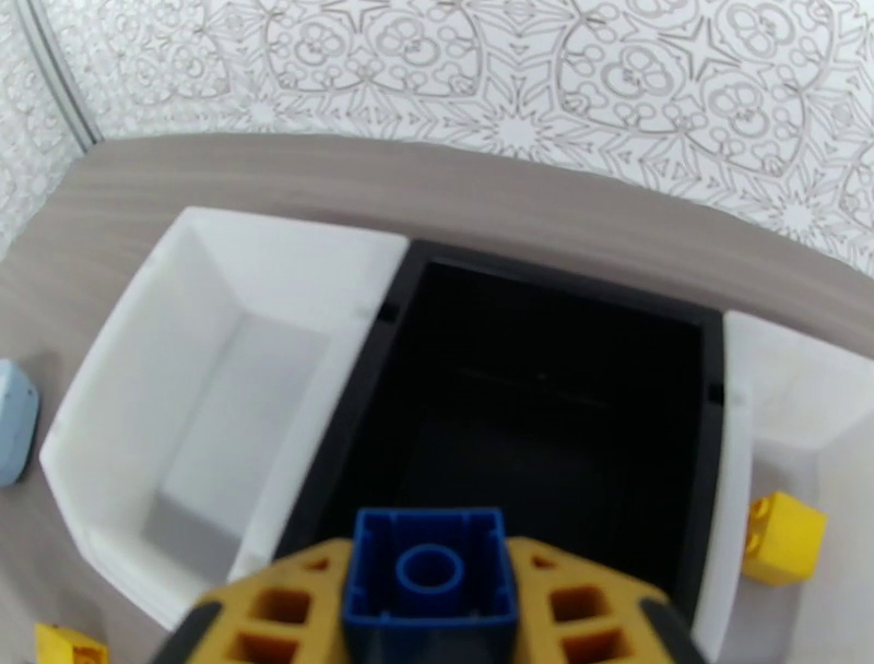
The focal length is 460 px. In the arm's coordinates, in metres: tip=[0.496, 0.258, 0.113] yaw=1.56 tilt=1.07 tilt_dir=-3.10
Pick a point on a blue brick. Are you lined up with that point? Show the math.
Blue brick: at (429, 573)
Where the gripper would land if lowered vertically: (444, 561)
Offset right in the image ≈ -0.003 m
Offset up in the image ≈ -0.002 m
Image right, in the arm's axes = (cos(yaw), sin(yaw)) = (cos(1.56), sin(1.56)) = (0.011, 1.000)
Image up, in the arm's axes = (-sin(yaw), cos(yaw)) = (-1.000, 0.011)
Move = offset right · image right + offset up · image up = -0.003 · (0.011, 1.000) + (-0.002) · (-1.000, 0.011) = (0.002, -0.003) m
Goal = tip + move = (0.496, 0.258) + (0.002, -0.003) = (0.498, 0.255) m
Distance to move = √(0.002² + (-0.003)²) = 0.004 m
Lined up (within 0.02 m)? 0.004 < 0.02, so yes
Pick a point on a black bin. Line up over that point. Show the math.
Black bin: at (557, 286)
Where the gripper would land if lowered vertically: (444, 561)
Offset right in the image ≈ 0.038 m
Offset up in the image ≈ 0.088 m
Image right, in the arm's axes = (cos(yaw), sin(yaw)) = (cos(1.56), sin(1.56)) = (0.011, 1.000)
Image up, in the arm's axes = (-sin(yaw), cos(yaw)) = (-1.000, 0.011)
Move = offset right · image right + offset up · image up = 0.038 · (0.011, 1.000) + 0.088 · (-1.000, 0.011) = (-0.088, 0.039) m
Goal = tip + move = (0.496, 0.258) + (-0.088, 0.039) = (0.408, 0.297) m
Distance to move = √((-0.088)² + 0.039²) = 0.096 m
Lined up already (within 0.02 m)? 0.096 ≥ 0.02, so no
